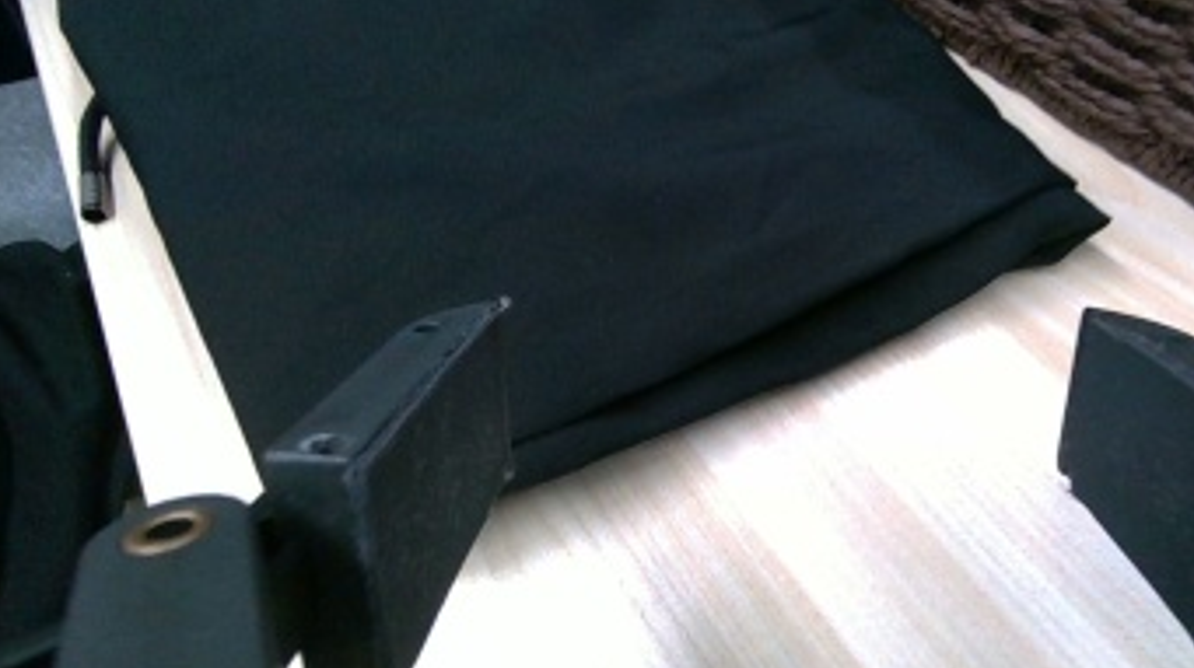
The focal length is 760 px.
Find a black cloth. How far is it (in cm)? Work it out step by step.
Pixel: (554, 89)
Endpoints: (141, 176), (1062, 176)
Apparent size = 1062 - 141 = 921 px
Physical size: about 22.3 cm
Distance from the camera = focal length * physical size / apparent size = 760 * 22.3 / 921 = 18.4 cm
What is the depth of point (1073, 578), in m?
0.14
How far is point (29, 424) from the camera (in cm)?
24.7
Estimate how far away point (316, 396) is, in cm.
15.4
